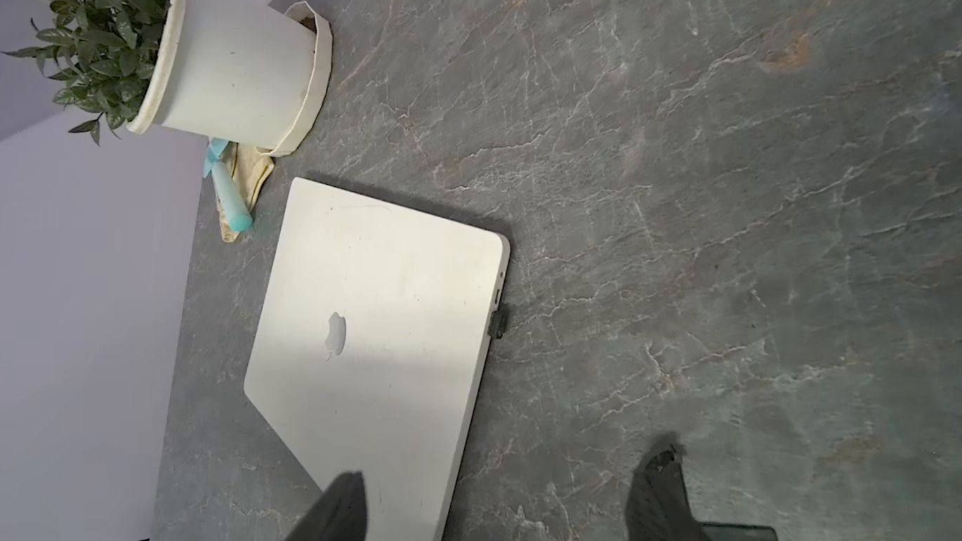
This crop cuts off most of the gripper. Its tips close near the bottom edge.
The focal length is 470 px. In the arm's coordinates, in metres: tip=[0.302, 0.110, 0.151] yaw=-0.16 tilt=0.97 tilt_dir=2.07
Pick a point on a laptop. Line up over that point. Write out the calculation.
Laptop: at (383, 294)
Where the gripper would land: (719, 432)
Error right in the image ≈ -0.232 m
Error up in the image ≈ 0.072 m
Image right, in the arm's axes = (cos(yaw), sin(yaw)) = (cos(-0.16), sin(-0.16)) = (0.987, -0.159)
Image up, in the arm's axes = (-sin(yaw), cos(yaw)) = (0.159, 0.987)
Move = error right × image right + error up × image up = -0.232 × (0.987, -0.159) + 0.072 × (0.159, 0.987) = (-0.218, 0.108) m
New position = tip + move = (0.302, 0.110) + (-0.218, 0.108) = (0.084, 0.218) m
Length of the move = √((-0.218)² + 0.108²) = 0.243 m
Lined up before moving (within 0.02 m)? 0.243 ≥ 0.02, so no
